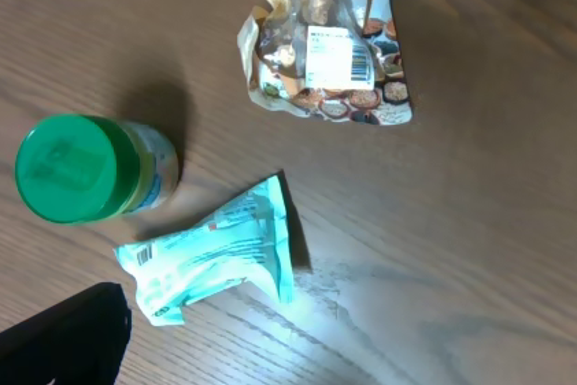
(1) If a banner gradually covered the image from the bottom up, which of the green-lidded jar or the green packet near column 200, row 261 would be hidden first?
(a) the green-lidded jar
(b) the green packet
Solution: (b) the green packet
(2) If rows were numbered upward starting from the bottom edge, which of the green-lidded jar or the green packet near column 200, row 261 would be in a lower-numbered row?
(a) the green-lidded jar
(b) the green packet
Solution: (b) the green packet
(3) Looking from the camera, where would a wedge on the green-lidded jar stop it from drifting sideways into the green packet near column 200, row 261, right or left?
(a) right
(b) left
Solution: (a) right
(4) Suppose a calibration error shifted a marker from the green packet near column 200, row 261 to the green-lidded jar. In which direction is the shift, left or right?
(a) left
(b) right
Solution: (a) left
